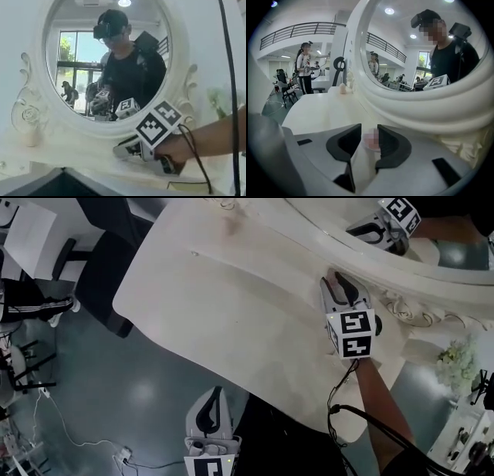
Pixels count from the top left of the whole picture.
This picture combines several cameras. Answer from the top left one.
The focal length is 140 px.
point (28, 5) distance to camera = 425 mm
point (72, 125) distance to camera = 430 mm
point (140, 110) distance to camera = 495 mm
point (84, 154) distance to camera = 408 mm
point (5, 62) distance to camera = 409 mm
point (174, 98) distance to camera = 487 mm
